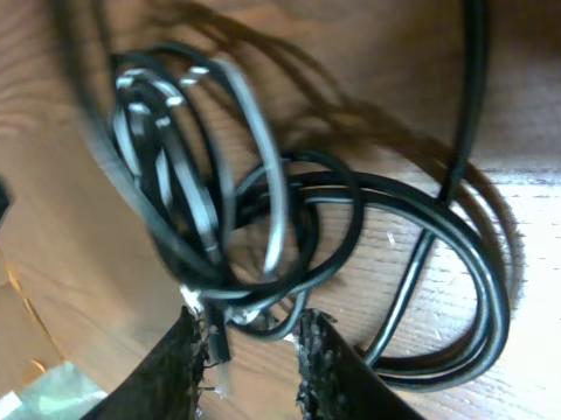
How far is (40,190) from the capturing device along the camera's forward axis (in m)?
0.351

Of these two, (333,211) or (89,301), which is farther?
(89,301)

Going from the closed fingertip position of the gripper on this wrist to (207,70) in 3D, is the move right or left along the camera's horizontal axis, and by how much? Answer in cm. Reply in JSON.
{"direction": "left", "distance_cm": 1.9}

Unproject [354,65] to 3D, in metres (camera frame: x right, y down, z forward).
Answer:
(0.022, -0.043, 0.114)

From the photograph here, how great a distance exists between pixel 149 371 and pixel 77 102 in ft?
0.693

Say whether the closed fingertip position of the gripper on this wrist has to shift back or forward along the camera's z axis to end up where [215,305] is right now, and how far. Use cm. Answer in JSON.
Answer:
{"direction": "forward", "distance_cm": 3.6}

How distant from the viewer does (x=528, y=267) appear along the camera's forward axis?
112mm

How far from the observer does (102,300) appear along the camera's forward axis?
0.388 meters

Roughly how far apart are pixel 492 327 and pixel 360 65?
3.44 inches

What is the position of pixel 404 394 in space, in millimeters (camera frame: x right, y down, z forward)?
(52, 79, 167)

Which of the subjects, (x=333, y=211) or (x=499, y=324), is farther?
(x=333, y=211)

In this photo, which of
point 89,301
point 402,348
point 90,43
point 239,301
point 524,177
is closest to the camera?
point 524,177

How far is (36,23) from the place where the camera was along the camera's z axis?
0.212 m

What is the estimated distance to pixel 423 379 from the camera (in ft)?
0.492

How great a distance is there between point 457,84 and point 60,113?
24.7cm

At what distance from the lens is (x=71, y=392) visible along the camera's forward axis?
780 millimetres

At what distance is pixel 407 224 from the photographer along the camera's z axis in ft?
0.421

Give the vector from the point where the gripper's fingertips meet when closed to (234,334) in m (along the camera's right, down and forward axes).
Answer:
(-0.020, 0.044, 0.143)

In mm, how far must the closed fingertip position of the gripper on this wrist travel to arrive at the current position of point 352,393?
41

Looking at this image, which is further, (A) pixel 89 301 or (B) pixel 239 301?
(A) pixel 89 301

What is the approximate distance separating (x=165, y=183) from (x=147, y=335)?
0.257 m

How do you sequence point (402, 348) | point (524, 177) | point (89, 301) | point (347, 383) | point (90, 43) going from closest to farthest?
point (347, 383) < point (524, 177) < point (402, 348) < point (90, 43) < point (89, 301)

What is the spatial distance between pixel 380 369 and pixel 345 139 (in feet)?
0.329

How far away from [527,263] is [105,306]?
38.6 cm

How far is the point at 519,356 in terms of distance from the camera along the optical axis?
127 mm

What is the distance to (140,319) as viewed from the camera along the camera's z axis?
0.334 metres

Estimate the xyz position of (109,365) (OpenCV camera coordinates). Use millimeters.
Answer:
(-243, 221, 514)
